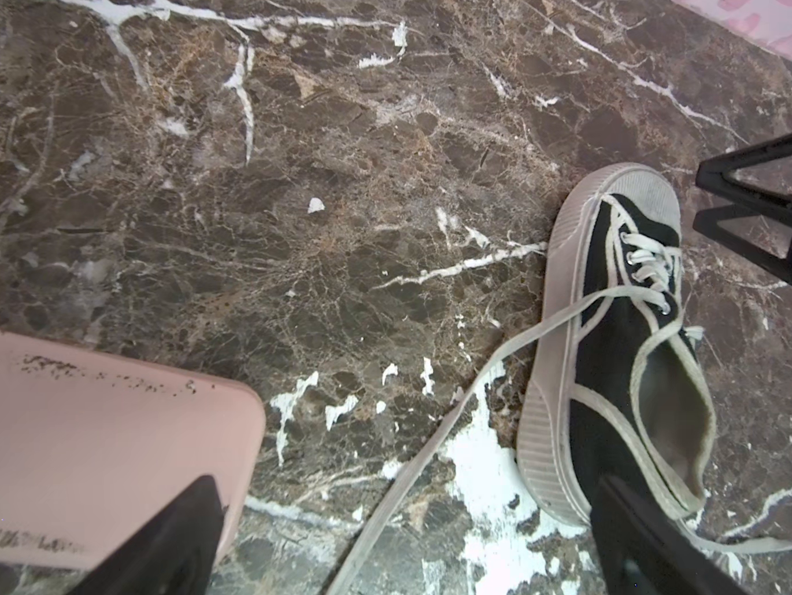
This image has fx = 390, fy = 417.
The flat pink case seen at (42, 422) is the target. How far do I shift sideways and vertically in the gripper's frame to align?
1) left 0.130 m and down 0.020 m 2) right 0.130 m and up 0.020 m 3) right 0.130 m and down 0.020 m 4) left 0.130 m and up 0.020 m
1

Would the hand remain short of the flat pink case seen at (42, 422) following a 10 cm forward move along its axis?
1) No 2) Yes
1

